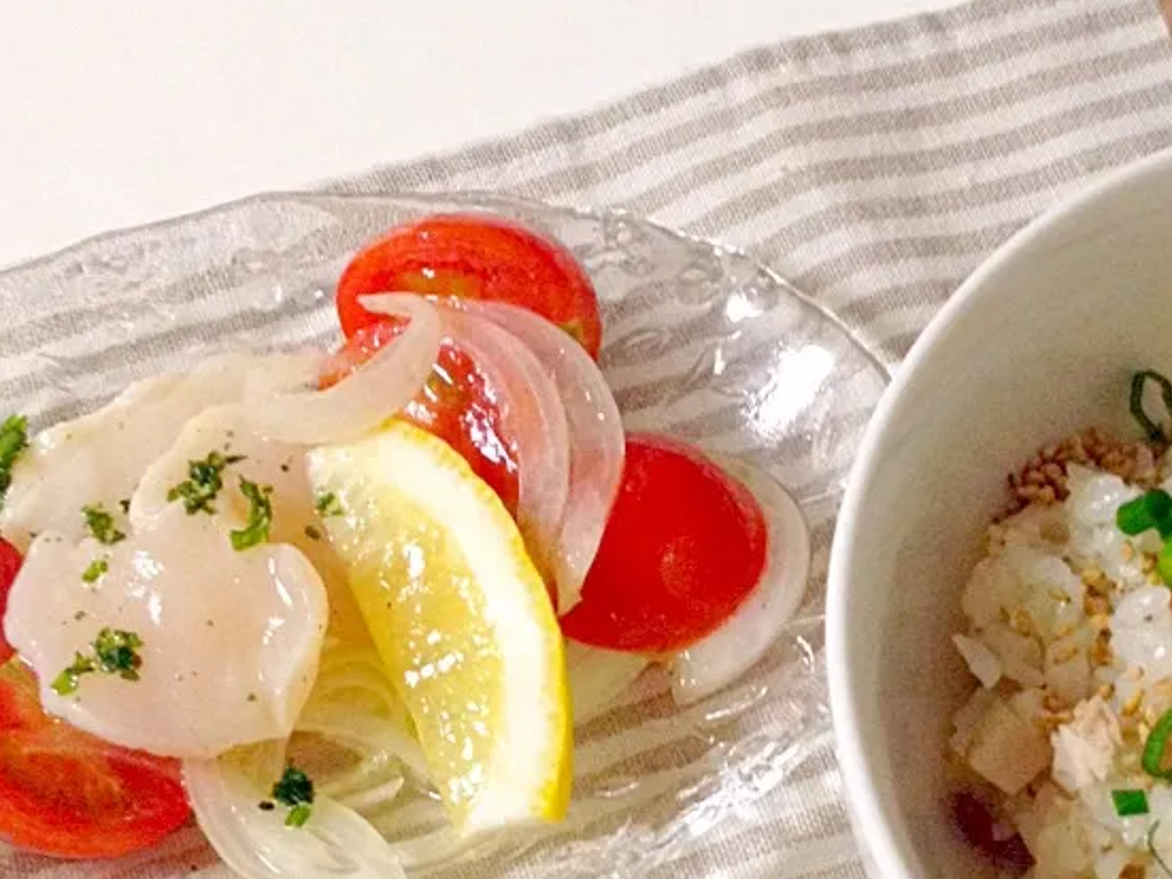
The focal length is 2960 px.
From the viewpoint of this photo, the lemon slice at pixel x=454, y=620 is 14 inches away.
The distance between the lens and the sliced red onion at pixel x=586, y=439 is 15 inches.
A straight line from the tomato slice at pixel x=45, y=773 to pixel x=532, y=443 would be 3 inches long.
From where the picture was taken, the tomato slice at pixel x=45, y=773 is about 14 inches away.
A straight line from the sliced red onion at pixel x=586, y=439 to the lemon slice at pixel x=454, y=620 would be 1 inch long.
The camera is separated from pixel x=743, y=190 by 17 inches.
